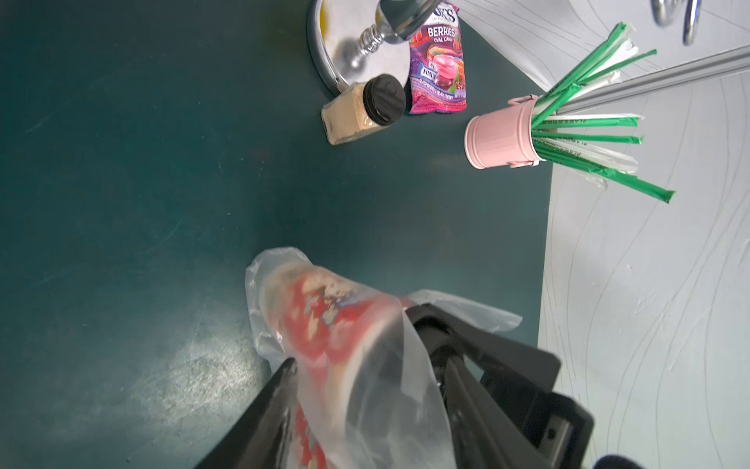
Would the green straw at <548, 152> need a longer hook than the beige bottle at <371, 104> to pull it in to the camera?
yes
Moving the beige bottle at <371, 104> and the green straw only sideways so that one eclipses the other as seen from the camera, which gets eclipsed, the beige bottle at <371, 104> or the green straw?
the green straw
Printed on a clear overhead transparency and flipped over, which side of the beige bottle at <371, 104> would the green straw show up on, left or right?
left
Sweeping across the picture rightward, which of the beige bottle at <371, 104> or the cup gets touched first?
the beige bottle
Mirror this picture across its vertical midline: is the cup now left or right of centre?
left
